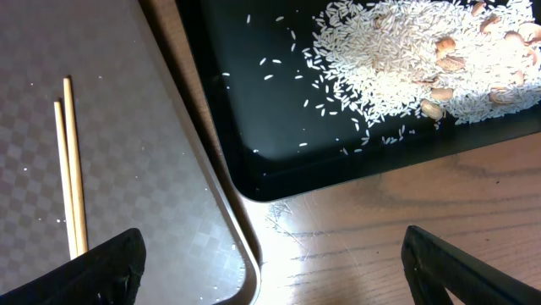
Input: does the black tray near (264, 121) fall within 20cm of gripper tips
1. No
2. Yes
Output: 2. Yes
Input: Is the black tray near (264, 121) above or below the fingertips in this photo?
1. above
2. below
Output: 1. above
